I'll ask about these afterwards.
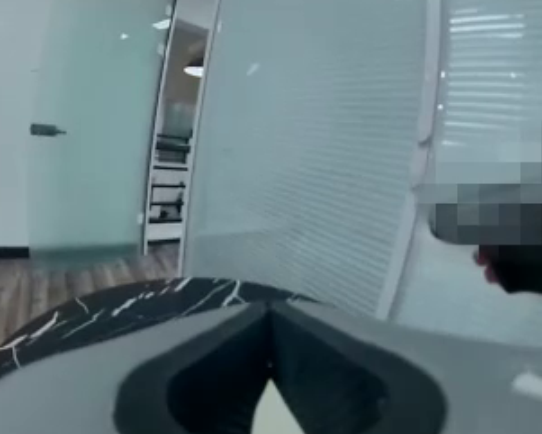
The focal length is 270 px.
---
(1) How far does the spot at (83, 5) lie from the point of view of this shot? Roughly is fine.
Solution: The spot at (83, 5) is at a depth of 120 centimetres.
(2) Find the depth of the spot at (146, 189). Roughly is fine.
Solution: Relative to the camera, the spot at (146, 189) sits at a depth of 198 centimetres.
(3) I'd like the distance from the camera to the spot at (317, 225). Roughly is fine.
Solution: The spot at (317, 225) appears at a camera distance of 74 centimetres.
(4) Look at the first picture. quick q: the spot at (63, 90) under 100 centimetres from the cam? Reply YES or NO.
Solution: NO.
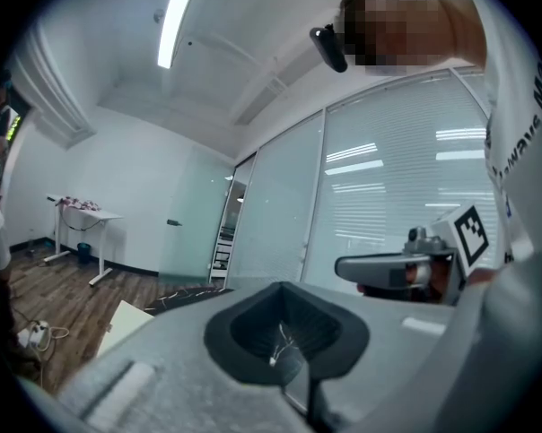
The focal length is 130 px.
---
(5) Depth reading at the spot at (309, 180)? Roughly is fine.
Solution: Looking through the camera, the spot at (309, 180) is about 91 centimetres away.
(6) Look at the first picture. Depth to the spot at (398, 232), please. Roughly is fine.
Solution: The spot at (398, 232) appears at a camera distance of 57 centimetres.
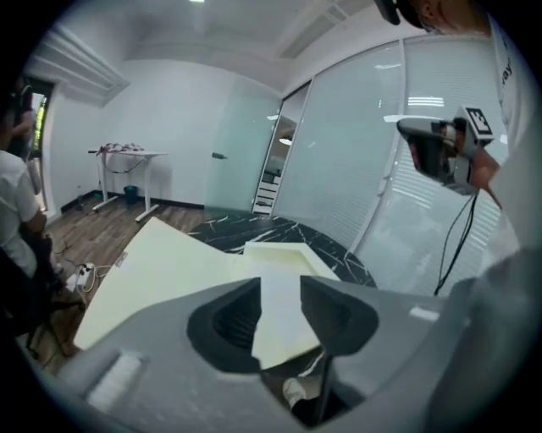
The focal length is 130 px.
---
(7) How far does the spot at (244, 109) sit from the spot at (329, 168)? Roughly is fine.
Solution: Straight-line distance, the spot at (329, 168) to the spot at (244, 109): 165 centimetres.
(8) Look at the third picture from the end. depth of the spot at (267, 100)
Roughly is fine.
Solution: The spot at (267, 100) appears at a camera distance of 87 centimetres.
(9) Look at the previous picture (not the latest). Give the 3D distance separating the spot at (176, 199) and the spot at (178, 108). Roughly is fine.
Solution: The vector from the spot at (176, 199) to the spot at (178, 108) has a length of 171 centimetres.
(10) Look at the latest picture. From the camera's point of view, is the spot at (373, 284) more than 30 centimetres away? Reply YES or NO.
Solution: YES.
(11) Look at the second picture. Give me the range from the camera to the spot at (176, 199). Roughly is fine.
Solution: From where the picture was taken, the spot at (176, 199) is about 180 centimetres away.
